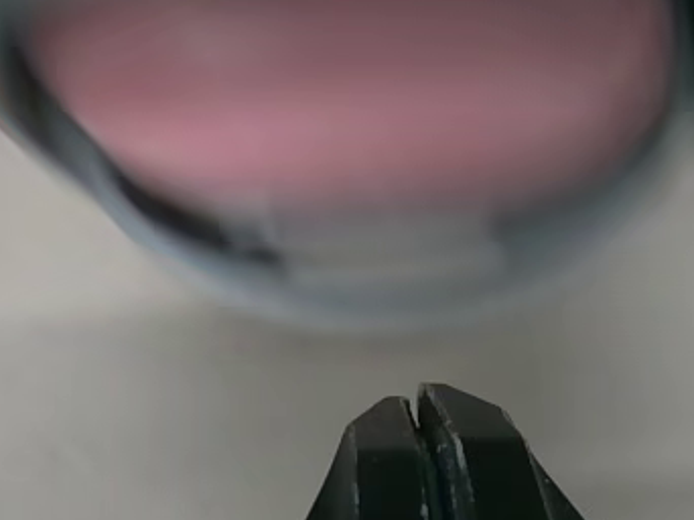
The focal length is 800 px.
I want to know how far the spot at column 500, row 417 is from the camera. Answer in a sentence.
Relative to the camera, the spot at column 500, row 417 sits at a depth of 7.8 cm.
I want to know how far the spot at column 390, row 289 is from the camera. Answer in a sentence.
Relative to the camera, the spot at column 390, row 289 sits at a depth of 11.6 cm.
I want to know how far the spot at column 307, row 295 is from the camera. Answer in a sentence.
Relative to the camera, the spot at column 307, row 295 sits at a depth of 11.8 cm.
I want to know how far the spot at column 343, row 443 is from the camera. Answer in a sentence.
Relative to the camera, the spot at column 343, row 443 sits at a depth of 7.6 cm.
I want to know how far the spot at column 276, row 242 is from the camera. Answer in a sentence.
Relative to the camera, the spot at column 276, row 242 sits at a depth of 11.4 cm.
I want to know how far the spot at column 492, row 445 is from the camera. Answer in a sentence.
Relative to the camera, the spot at column 492, row 445 sits at a depth of 7.2 cm.
